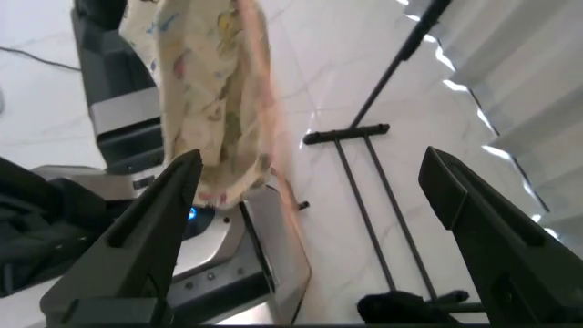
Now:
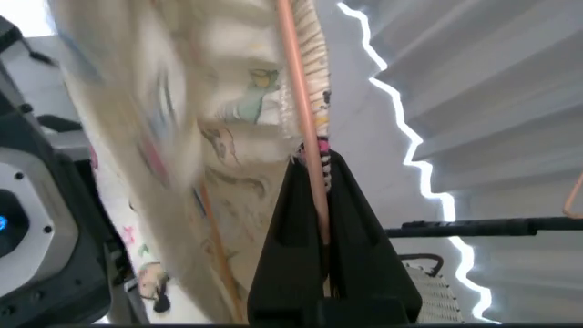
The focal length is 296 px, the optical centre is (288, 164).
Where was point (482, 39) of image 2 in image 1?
out of view
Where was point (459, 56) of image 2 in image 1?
[571, 123]
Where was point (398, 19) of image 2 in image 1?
[492, 92]
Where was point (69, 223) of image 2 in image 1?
[239, 220]
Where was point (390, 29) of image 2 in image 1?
[483, 102]
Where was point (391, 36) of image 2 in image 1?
[484, 109]
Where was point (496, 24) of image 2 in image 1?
out of view
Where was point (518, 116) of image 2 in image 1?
out of view
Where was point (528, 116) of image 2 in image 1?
out of view
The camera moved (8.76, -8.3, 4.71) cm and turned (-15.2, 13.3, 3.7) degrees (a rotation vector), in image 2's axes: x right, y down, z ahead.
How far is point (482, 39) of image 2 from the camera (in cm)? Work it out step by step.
In image 1: out of view, so can't triangulate
Depth: about 104.3 cm
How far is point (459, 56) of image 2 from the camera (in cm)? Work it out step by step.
In image 1: (571, 123)
Lens distortion: too large to triangulate
Depth: about 113.8 cm
